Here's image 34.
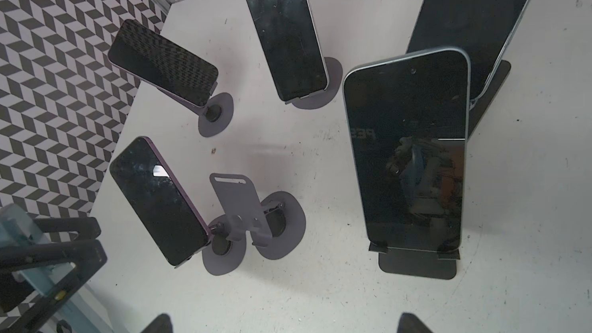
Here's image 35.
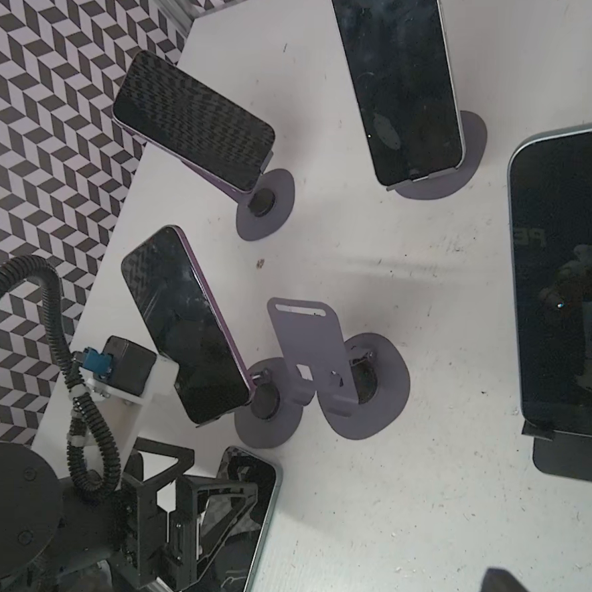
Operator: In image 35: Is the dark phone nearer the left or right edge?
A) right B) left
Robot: B)
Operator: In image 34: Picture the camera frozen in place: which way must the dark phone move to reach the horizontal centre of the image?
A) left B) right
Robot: A)
